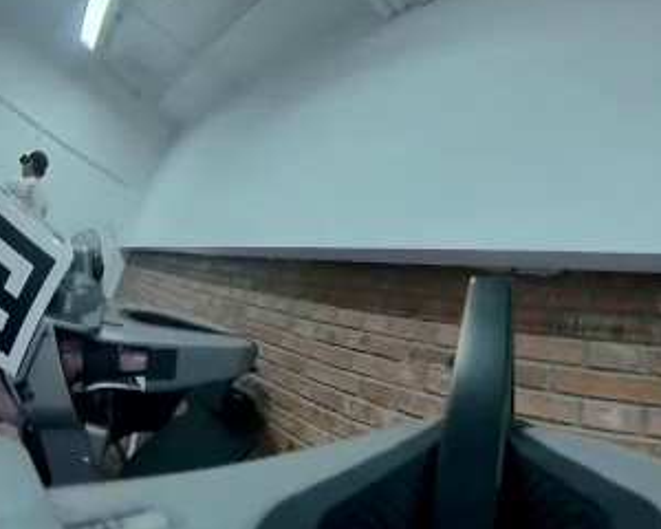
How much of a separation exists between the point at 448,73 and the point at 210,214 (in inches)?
54.82

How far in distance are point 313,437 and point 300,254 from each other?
1.863 ft

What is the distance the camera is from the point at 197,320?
5.942ft

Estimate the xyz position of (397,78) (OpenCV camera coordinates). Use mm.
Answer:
(210, -712, 1174)

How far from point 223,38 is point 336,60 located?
5.257ft

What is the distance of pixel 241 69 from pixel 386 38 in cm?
197.3

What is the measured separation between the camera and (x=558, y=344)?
55.1 cm

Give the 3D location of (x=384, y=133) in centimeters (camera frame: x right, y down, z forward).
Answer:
(15.5, -42.9, 105.8)

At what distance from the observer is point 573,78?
61.1 centimetres

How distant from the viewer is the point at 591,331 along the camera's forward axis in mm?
507

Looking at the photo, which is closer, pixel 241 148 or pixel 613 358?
pixel 613 358

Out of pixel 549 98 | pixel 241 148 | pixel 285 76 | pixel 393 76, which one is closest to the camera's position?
pixel 549 98

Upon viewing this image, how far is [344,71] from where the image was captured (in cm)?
154.7

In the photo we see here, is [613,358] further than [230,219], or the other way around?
[230,219]

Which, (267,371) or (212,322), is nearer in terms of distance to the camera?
(267,371)

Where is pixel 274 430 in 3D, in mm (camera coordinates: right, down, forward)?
(-205, 521, 1077)

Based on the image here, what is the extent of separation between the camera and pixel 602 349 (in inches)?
18.88

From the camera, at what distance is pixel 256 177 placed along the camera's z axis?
5.350ft

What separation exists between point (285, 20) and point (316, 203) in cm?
193.9

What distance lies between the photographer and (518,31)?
0.828 m

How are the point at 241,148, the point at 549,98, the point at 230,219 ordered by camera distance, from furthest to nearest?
the point at 241,148 → the point at 230,219 → the point at 549,98

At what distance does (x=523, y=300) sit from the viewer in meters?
0.644

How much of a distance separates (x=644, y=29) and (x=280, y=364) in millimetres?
1522
